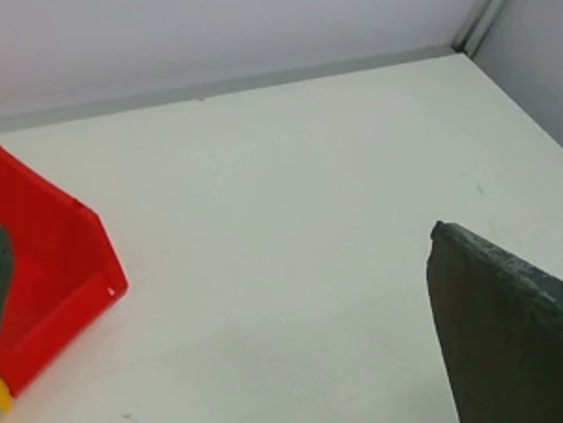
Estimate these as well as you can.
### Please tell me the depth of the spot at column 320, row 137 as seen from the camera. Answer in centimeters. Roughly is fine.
About 78 centimeters.

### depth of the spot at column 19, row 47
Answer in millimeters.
About 631 millimeters.

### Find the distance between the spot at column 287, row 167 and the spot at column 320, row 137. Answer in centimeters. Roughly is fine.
About 7 centimeters.

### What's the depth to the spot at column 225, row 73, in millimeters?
About 813 millimeters.

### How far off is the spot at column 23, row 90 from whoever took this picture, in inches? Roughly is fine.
About 26 inches.

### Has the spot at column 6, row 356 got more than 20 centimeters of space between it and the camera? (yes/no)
Yes.

